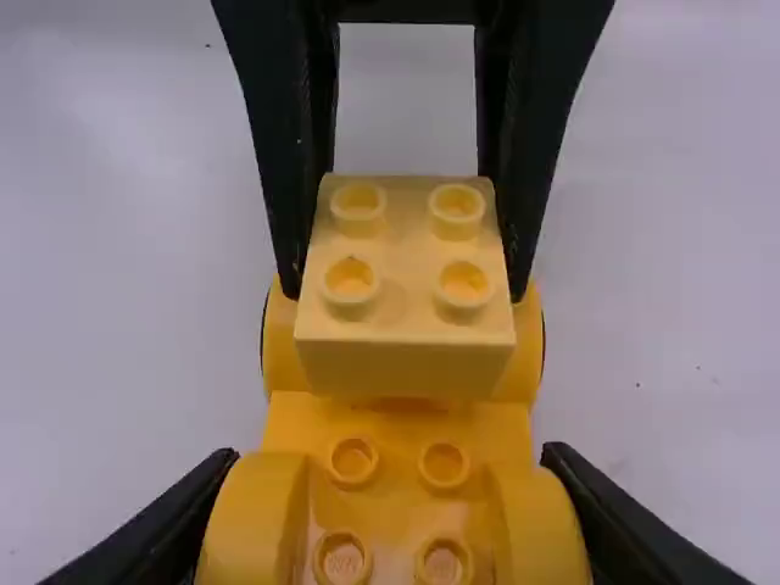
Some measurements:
<question>I'm wondering whether the pale yellow block is less wide than 7 centimeters.</question>
<answer>yes</answer>
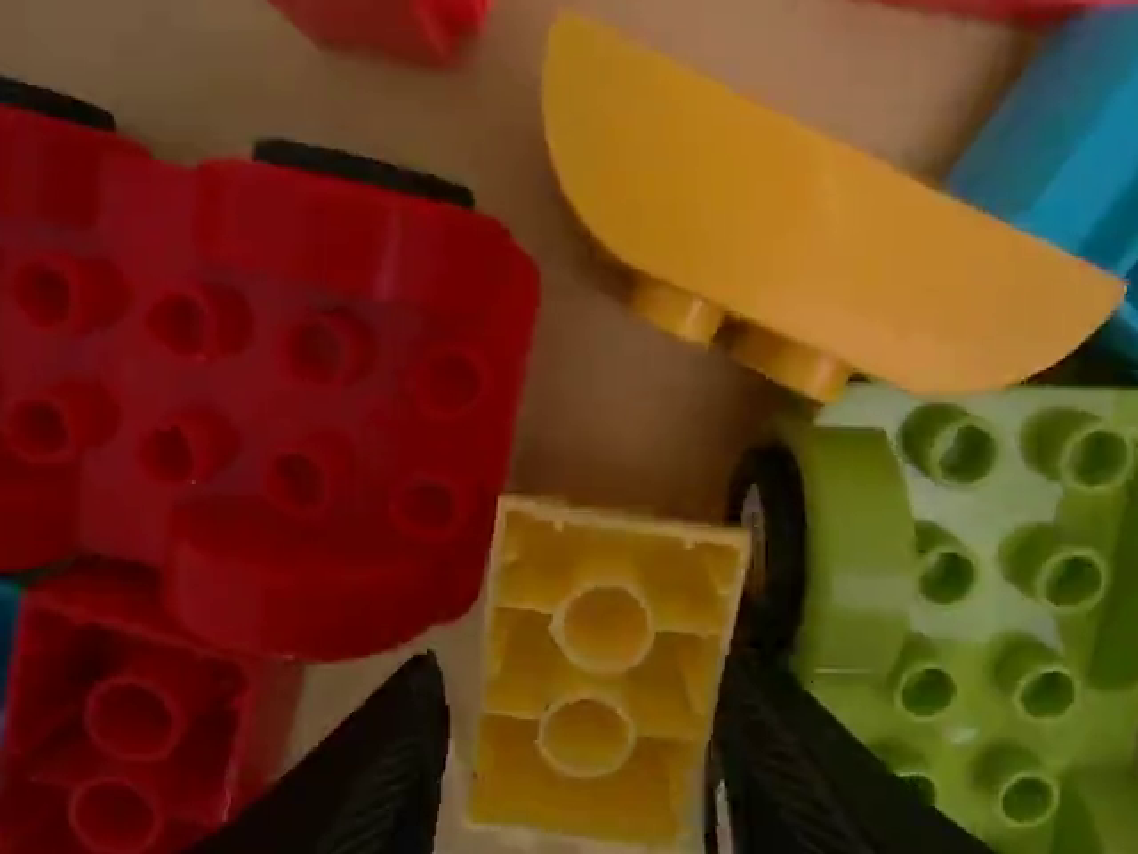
<question>I'm wondering whether the yellow curved block at pixel (801,216) is less wide than 4.9 centimeters.</question>
<answer>yes</answer>
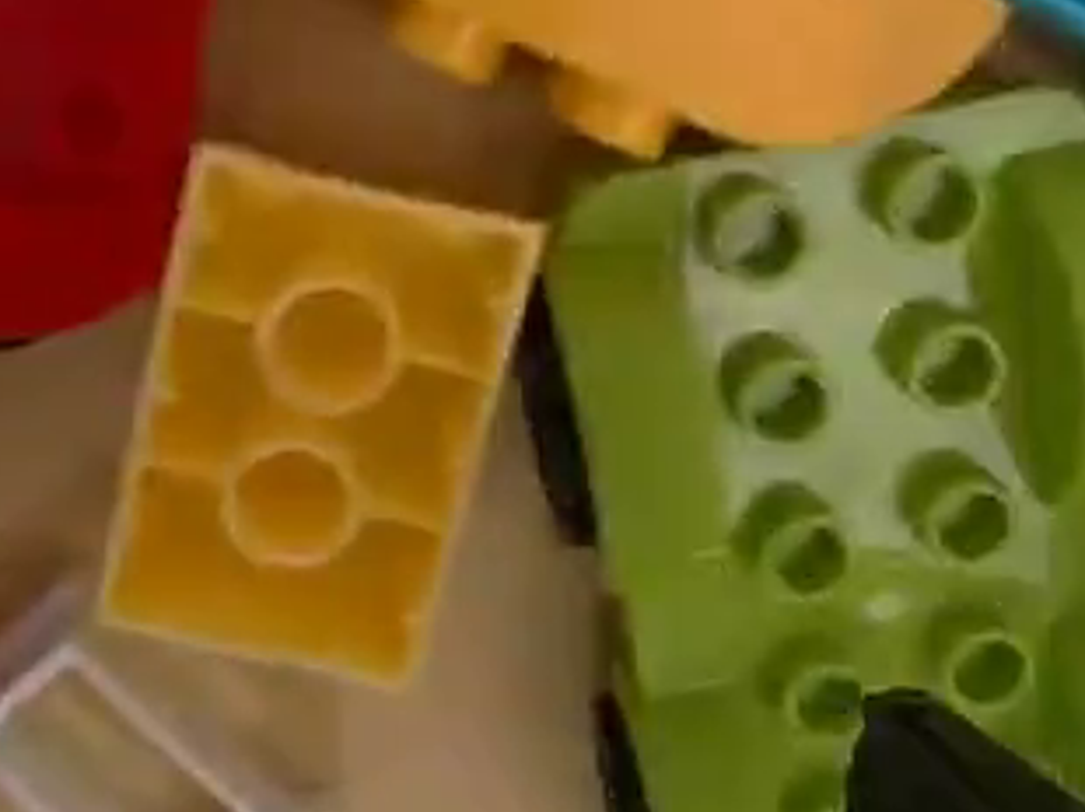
<question>I'm wondering whether the small yellow brick is less wide than 2 centimeters.</question>
<answer>no</answer>
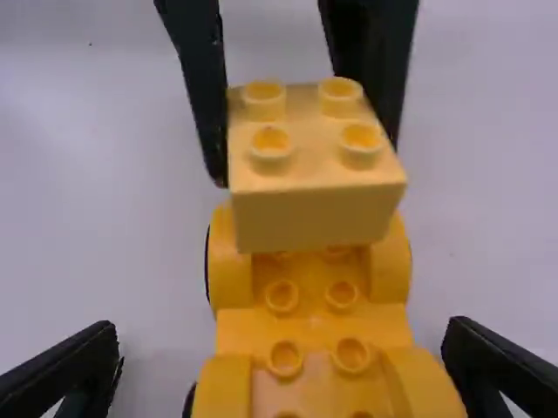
<question>I'm wondering whether the pale yellow brick is less wide than 5 centimeters.</question>
<answer>yes</answer>
